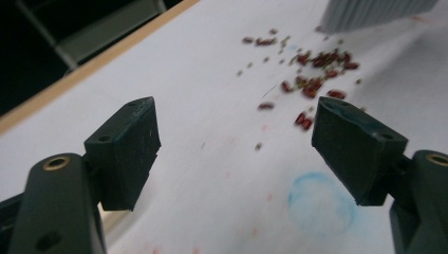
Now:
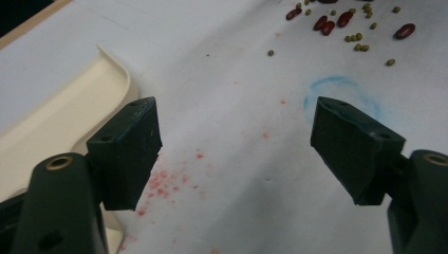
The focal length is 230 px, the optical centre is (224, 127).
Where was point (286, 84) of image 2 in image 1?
[273, 178]
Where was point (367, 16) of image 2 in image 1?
hidden
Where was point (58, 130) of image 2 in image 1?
hidden
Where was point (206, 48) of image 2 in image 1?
[201, 137]
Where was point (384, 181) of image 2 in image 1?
on the gripper
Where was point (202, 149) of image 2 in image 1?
[197, 245]
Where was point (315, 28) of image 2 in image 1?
[296, 123]
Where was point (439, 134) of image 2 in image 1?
hidden
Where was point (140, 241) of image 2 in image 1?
out of view
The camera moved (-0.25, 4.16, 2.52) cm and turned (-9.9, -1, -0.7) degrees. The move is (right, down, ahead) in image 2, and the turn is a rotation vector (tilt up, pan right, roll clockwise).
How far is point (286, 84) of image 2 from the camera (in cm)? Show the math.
Match in image 1: (273, 178)
Lens distortion: small
Without the rotation = (273, 178) rotated by (9.9, 1, 0.7) degrees = (276, 138)
Parallax in y = 138 - 84 = 54 px
Pixels from centre = 138 - 127 = 11 px
Depth = (focal length * move down - pixels from centre * move ahead) / parallax = (230 * 4.16 - 11 * 2.52) / 54 = (956.8 - 27.72) / 54 = 929.08 / 54 = 17.2 cm
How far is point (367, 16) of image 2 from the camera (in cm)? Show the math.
Match in image 1: hidden, so can't triangulate
Depth: about 18.4 cm
